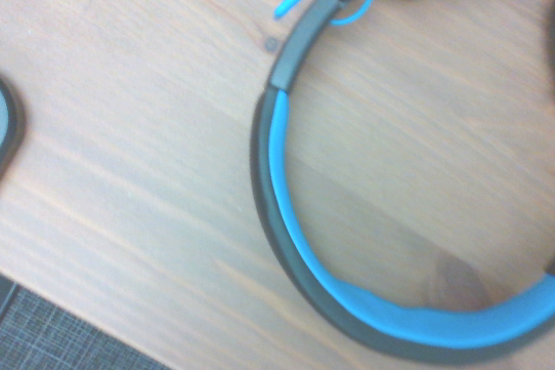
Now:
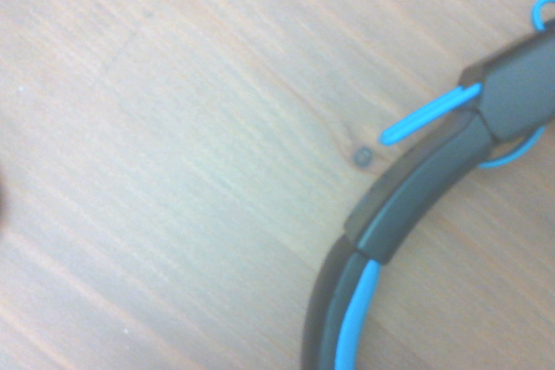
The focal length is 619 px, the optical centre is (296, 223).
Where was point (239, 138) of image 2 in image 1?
[185, 46]
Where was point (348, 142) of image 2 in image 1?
[259, 35]
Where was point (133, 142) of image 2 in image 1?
[111, 60]
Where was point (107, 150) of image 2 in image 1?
[94, 67]
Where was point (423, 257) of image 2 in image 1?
[326, 111]
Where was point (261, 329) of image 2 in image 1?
[223, 178]
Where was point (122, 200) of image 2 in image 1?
[110, 101]
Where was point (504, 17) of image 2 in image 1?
out of view
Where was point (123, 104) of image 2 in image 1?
[100, 33]
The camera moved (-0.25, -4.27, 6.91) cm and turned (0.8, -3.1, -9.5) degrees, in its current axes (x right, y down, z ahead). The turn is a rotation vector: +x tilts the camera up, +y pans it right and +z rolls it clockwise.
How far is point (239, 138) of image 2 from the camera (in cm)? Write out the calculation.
In image 1: (185, 46)
Lens distortion: small
Without the rotation = (185, 46) rotated by (-0.8, 3.1, 9.5) degrees = (249, 44)
Disparity in y = 44 - 138 = -94 px
Pixels from centre = 44 - 223 = -179 px
Depth = (focal length * move down - pixels from centre * move ahead) / disparity = (619 * (-4.27) - (-179) * 6.91) / (-94) = (-2643.13 - (-1236.89)) / (-94) = -1406.24 / (-94) = 15.0 cm
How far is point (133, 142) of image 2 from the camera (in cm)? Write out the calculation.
In image 1: (111, 60)
Lens distortion: small
Without the rotation = (111, 60) rotated by (-0.8, 3.1, 9.5) degrees = (175, 46)
Disparity in y = 46 - 142 = -96 px
Pixels from centre = 46 - 223 = -177 px
Depth = (focal length * move down - pixels from centre * move ahead) / disparity = (619 * (-4.27) - (-177) * 6.91) / (-96) = (-2643.13 - (-1223.07)) / (-96) = -1420.06 / (-96) = 14.8 cm
